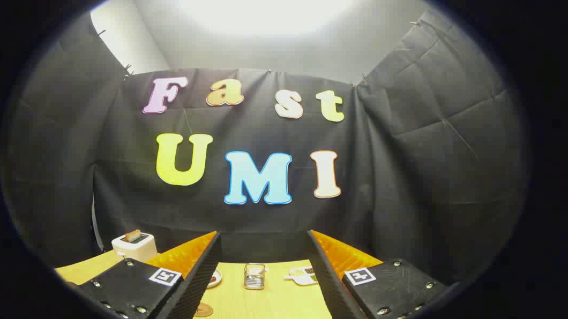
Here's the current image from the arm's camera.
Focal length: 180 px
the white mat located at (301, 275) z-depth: 56.6 centimetres
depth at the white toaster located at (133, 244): 39.0 centimetres
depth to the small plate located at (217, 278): 49.8 centimetres
